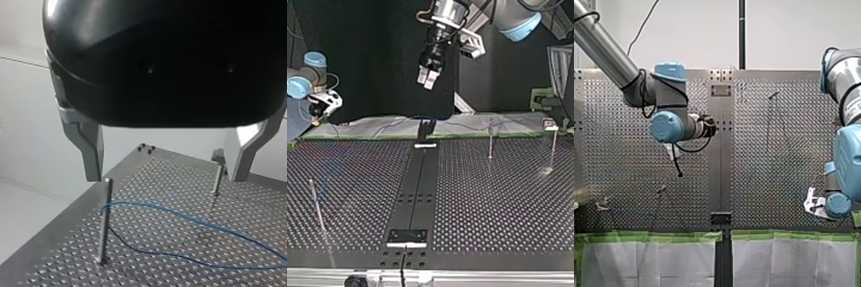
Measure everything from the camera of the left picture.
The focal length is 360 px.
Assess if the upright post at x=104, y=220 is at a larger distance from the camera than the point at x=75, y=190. no
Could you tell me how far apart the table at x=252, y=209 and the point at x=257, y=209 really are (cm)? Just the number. 1.1
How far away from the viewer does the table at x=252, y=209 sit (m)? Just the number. 0.786
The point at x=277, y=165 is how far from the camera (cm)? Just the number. 137.1
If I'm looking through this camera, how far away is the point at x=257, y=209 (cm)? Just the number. 78.8
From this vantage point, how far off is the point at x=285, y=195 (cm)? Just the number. 85.7
